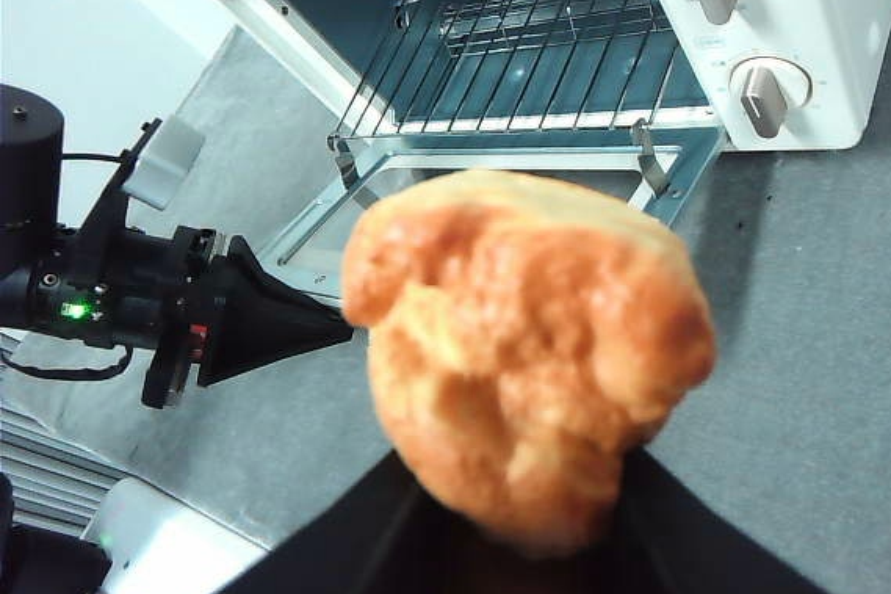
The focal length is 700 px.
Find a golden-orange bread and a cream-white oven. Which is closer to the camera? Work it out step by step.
Golden-orange bread: at (525, 356), depth ≈ 8.2 cm
Cream-white oven: at (854, 25), depth ≈ 31.2 cm
Compare the depths: 8.2 < 31.2
Answer: golden-orange bread
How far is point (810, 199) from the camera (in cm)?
37.8
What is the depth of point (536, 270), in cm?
8.2
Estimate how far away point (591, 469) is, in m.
0.084
